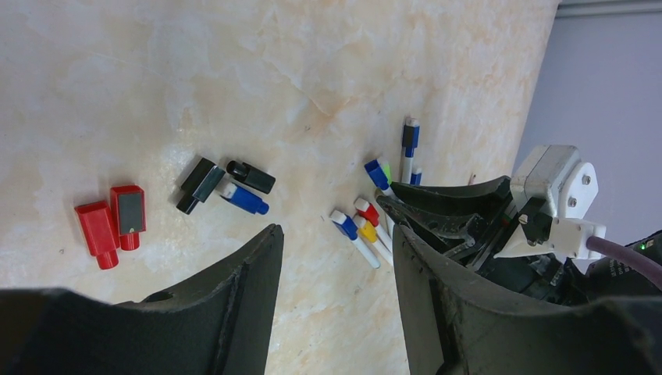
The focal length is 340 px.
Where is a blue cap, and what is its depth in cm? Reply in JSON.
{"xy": [373, 168], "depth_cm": 31.6}
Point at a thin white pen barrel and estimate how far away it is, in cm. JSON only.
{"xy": [359, 244], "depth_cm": 33.3}
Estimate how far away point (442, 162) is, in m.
0.435
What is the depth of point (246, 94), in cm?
21.2
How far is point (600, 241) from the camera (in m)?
0.175
